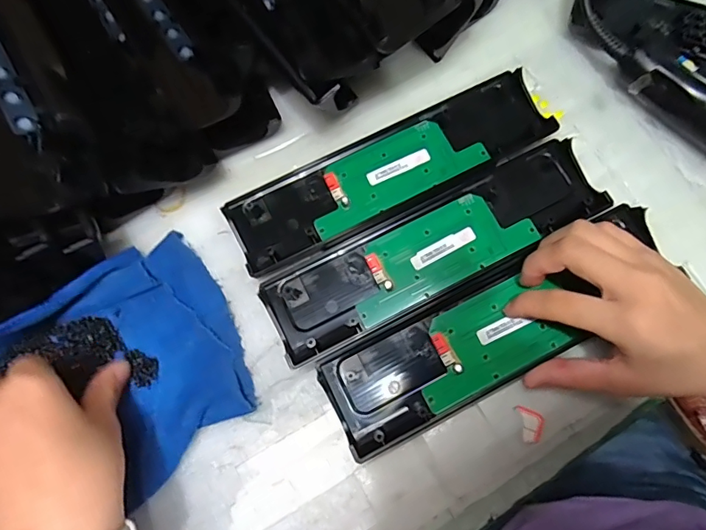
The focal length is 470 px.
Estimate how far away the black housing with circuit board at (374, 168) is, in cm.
35.3
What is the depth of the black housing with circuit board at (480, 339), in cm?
31.3
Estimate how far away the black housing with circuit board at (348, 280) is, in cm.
33.1
